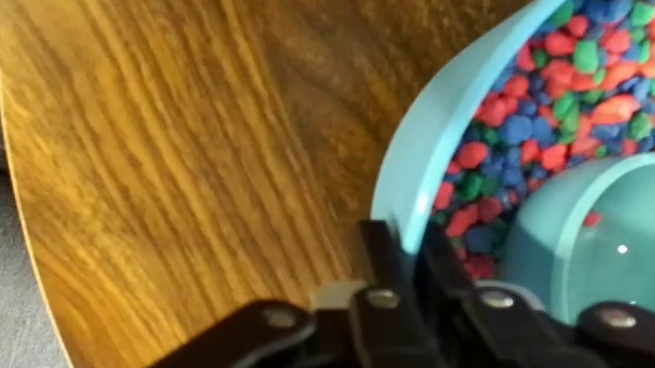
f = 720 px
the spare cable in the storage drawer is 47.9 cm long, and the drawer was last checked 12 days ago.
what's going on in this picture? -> black gripper fingers are at the edge of a rounded container full of mixed little stones, with a smaller cup-like piece resting among them, all on a wooden tabletop.
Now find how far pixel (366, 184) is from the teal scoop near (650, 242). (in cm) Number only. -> 8.7
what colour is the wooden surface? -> it's a warm brown with darker grain streaks.
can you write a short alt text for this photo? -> a robot gripper at the rim of a container of colourful pebbles on a wooden surface.
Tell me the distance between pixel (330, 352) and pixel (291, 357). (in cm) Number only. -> 0.9
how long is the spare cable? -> the spare cable is 47.9 cm long.
